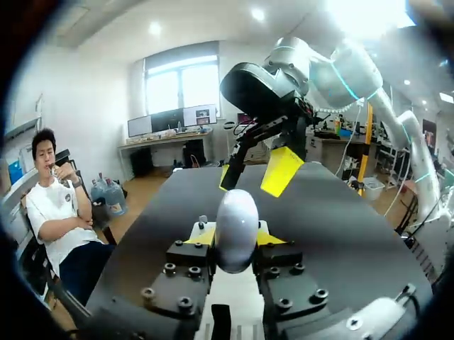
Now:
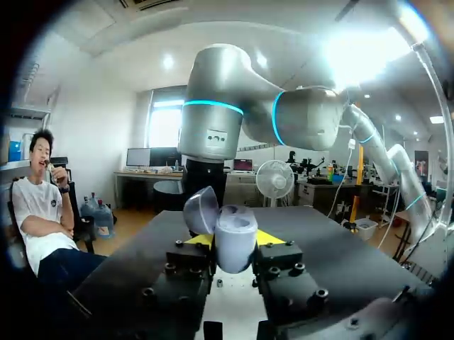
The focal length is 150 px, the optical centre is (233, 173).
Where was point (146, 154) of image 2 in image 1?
[147, 122]
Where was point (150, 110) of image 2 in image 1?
[145, 78]
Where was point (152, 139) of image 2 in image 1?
[151, 105]
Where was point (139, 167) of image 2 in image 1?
[142, 136]
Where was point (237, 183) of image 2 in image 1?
hidden
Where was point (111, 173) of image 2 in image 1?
[115, 148]
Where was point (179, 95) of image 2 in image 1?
[173, 58]
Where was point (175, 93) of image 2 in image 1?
[169, 56]
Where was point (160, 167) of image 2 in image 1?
[163, 131]
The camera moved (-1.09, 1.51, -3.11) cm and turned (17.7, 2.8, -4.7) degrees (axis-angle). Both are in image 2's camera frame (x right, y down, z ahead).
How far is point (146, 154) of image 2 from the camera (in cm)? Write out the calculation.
In image 1: (147, 122)
Lens distortion: too large to triangulate
Estimated depth: about 238.2 cm
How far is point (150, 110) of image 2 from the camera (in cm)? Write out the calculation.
In image 1: (145, 78)
Lens distortion: too large to triangulate
Estimated depth: about 271.7 cm
